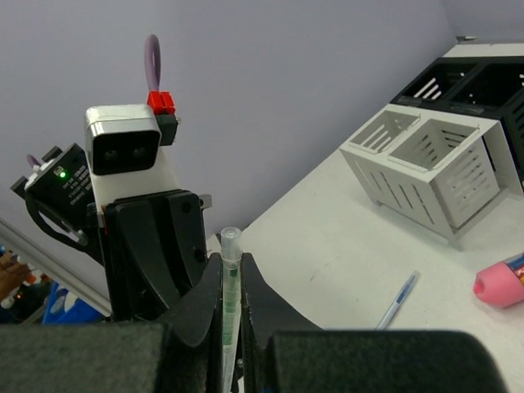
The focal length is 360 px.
[request] Width across the white slatted box, please. Use centimeters.
[reply] 18.8 cm
